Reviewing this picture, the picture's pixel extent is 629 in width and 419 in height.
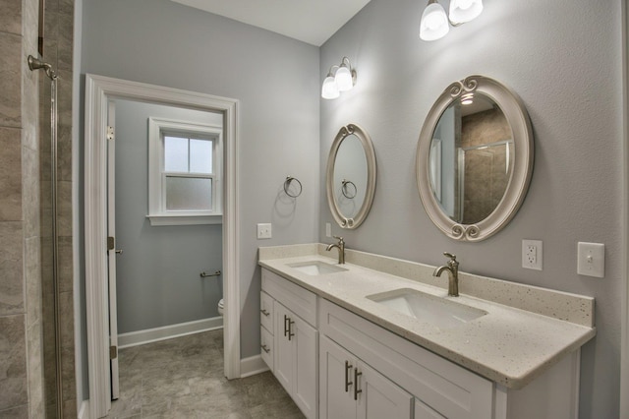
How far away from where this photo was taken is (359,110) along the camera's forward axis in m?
2.13

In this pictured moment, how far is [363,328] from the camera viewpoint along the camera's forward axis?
121 cm

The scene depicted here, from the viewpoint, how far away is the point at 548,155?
1134 millimetres

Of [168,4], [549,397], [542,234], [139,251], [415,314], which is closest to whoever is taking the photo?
[549,397]

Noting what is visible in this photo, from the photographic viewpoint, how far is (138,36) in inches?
75.2

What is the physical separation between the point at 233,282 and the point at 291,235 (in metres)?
0.59

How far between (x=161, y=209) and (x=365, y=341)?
2498 mm

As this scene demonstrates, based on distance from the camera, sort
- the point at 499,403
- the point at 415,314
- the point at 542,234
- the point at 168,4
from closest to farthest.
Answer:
the point at 499,403
the point at 542,234
the point at 415,314
the point at 168,4

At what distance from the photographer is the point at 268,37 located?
7.71 ft

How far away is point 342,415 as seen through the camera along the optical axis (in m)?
1.34

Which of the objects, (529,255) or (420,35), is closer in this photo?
(529,255)

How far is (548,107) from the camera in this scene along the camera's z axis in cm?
113

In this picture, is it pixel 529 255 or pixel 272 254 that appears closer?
pixel 529 255

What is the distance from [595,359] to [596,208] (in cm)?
52

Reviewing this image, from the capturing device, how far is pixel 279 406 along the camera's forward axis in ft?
6.22

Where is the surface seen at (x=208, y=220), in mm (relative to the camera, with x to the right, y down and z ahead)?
(-1132, 121, 3102)

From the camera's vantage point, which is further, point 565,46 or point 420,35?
point 420,35

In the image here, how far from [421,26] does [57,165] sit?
1957 millimetres

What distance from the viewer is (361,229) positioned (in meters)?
2.10

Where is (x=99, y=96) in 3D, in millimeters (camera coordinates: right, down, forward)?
(-1325, -694, 1786)

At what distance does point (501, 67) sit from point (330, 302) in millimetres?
1333

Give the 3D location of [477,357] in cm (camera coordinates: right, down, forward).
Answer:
(45, 41, 81)

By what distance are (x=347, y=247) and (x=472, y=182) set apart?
106 cm
